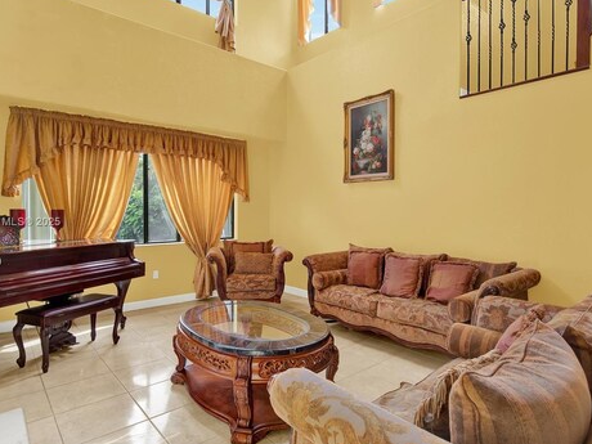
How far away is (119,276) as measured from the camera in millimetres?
3483

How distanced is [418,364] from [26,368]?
321 centimetres

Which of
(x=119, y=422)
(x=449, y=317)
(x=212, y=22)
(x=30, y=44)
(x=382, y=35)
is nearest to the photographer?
(x=119, y=422)

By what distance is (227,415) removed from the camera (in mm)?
2227

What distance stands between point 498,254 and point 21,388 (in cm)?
411

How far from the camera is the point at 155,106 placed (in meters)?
4.38

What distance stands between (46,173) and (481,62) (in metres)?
4.85

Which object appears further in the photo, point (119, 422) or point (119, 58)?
point (119, 58)

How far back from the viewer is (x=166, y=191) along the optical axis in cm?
496

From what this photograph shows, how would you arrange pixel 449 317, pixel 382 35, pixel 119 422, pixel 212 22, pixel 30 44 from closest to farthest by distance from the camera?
pixel 119 422 < pixel 449 317 < pixel 30 44 < pixel 382 35 < pixel 212 22

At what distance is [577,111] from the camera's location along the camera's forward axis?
2952mm

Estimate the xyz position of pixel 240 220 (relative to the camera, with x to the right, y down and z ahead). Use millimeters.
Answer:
(-879, -18, 5774)

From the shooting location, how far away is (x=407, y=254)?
4112 millimetres

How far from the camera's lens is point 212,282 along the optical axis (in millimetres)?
5160

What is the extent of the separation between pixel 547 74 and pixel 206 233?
443 cm

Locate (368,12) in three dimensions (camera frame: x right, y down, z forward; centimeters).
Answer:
(104, -299, 516)

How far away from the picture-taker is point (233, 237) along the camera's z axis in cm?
581

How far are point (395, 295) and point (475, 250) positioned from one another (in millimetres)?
941

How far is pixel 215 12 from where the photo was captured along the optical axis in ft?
18.3

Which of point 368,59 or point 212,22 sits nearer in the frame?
point 368,59

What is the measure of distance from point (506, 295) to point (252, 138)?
4041 mm

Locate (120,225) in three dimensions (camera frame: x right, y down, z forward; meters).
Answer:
(-2.24, 0.05, 4.71)

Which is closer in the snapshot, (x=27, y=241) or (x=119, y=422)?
(x=119, y=422)
